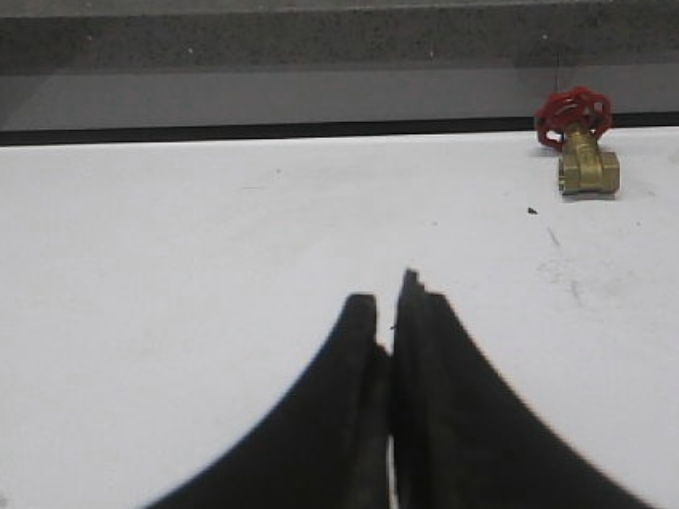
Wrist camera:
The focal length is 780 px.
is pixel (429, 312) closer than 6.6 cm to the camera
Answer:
No
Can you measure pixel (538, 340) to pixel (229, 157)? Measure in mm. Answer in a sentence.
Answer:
distance from pixel (538, 340) to pixel (229, 157) is roughly 272 mm
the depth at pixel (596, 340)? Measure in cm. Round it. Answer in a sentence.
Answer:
The camera sees pixel (596, 340) at a depth of 37 cm.
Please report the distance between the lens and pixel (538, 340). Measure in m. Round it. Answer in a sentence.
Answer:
The camera sees pixel (538, 340) at a depth of 0.37 m.
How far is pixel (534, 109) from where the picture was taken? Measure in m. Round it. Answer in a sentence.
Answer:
From where the picture was taken, pixel (534, 109) is about 0.56 m away.
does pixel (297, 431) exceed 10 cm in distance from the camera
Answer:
No
